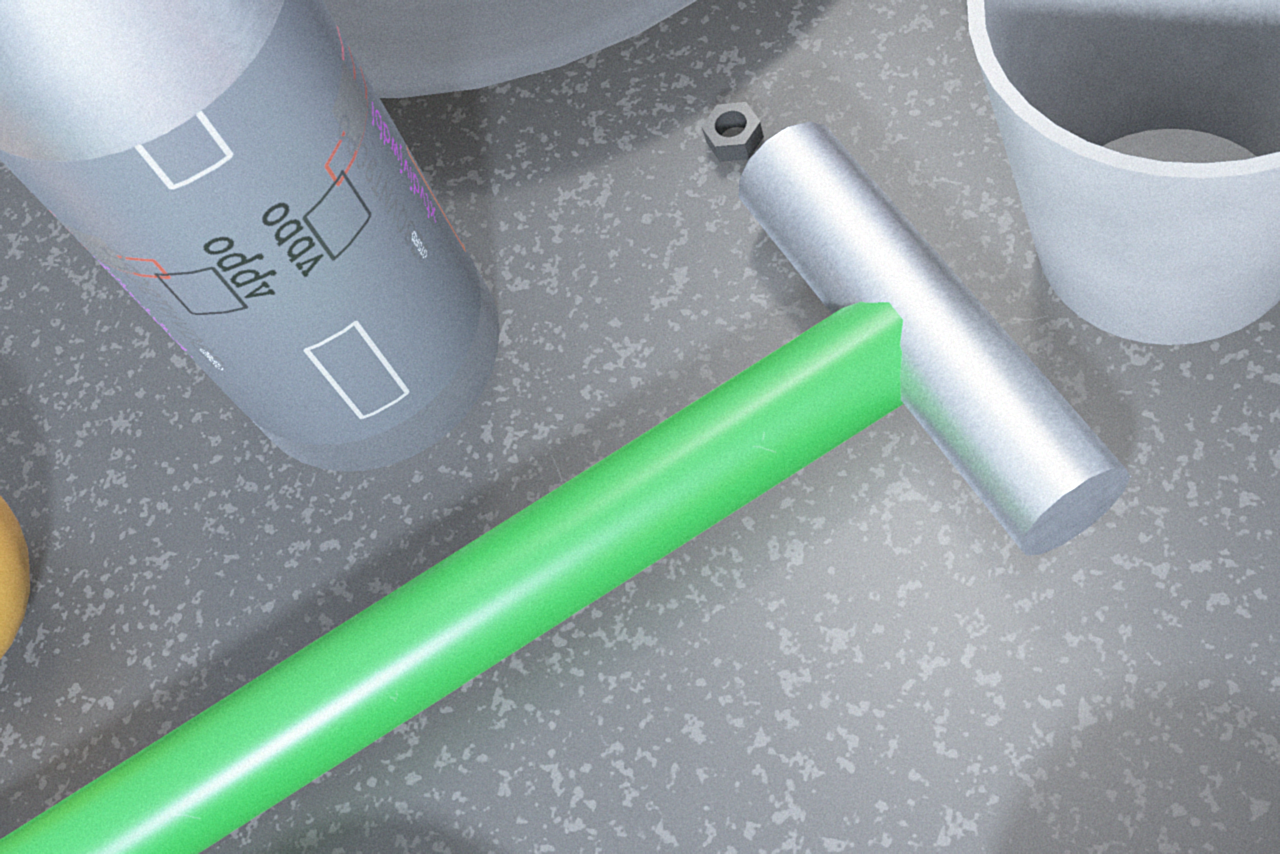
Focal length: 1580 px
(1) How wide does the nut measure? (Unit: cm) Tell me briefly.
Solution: Probably around 1.4cm.
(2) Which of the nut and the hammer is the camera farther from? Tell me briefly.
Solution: Farther: the nut
